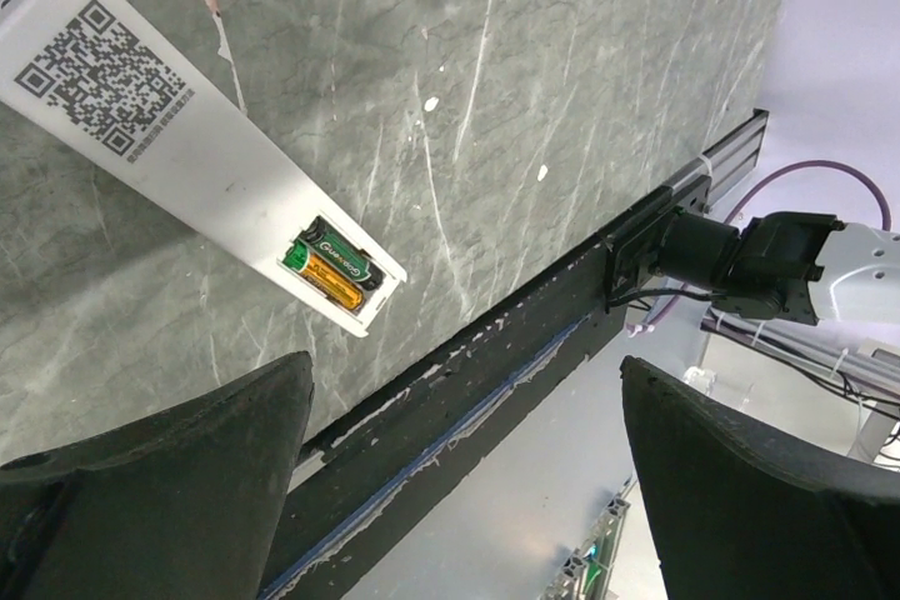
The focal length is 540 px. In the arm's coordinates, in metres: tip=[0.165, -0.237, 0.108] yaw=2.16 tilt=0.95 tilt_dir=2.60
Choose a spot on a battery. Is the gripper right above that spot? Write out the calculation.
Battery: pixel (323, 238)
Where the gripper would land: (296, 279)
Offset right in the image: about 0.014 m
Offset up in the image: about 0.011 m
Image right, in the arm's axes = (cos(yaw), sin(yaw)) = (cos(2.16), sin(2.16)) = (-0.556, 0.831)
Image up, in the arm's axes = (-sin(yaw), cos(yaw)) = (-0.831, -0.556)
Move = offset right * image right + offset up * image up = 0.014 * (-0.556, 0.831) + 0.011 * (-0.831, -0.556) = (-0.017, 0.006) m
Target = tip + move = (0.165, -0.237) + (-0.017, 0.006) = (0.148, -0.231) m
Length of the move = sqrt((-0.017)^2 + 0.006^2) = 0.018 m
Lined up (within 0.02 m)? 0.018 < 0.02, so yes
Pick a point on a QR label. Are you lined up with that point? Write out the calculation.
QR label: pixel (99, 78)
Where the gripper would land: (296, 279)
Offset right in the image: about -0.042 m
Offset up in the image: about 0.072 m
Image right, in the arm's axes = (cos(yaw), sin(yaw)) = (cos(2.16), sin(2.16)) = (-0.556, 0.831)
Image up, in the arm's axes = (-sin(yaw), cos(yaw)) = (-0.831, -0.556)
Move = offset right * image right + offset up * image up = -0.042 * (-0.556, 0.831) + 0.072 * (-0.831, -0.556) = (-0.036, -0.075) m
Target = tip + move = (0.165, -0.237) + (-0.036, -0.075) = (0.129, -0.312) m
Length of the move = sqrt((-0.036)^2 + (-0.075)^2) = 0.083 m
Lined up (within 0.02 m)? 0.083 >= 0.02, so no
